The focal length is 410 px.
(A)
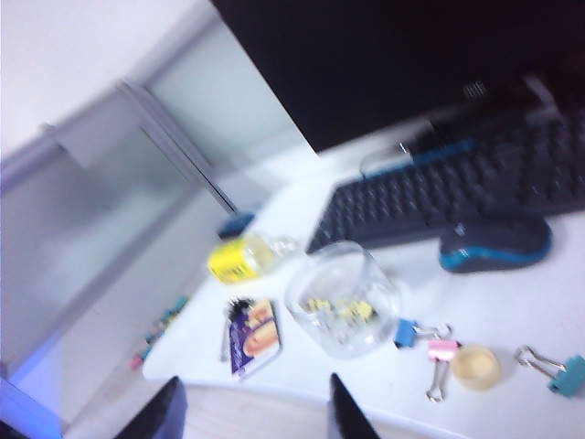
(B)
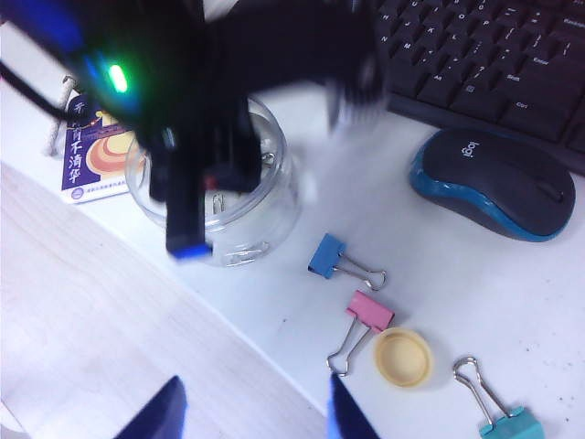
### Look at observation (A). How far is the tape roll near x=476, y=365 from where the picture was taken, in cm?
31.3 cm

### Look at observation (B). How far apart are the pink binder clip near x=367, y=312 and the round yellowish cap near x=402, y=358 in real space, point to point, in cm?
3.1 cm

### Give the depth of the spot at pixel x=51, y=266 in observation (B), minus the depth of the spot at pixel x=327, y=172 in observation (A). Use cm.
-44.9 cm

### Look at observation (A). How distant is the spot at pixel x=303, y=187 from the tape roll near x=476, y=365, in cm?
58.3 cm

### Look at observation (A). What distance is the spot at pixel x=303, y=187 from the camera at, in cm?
85.6 cm

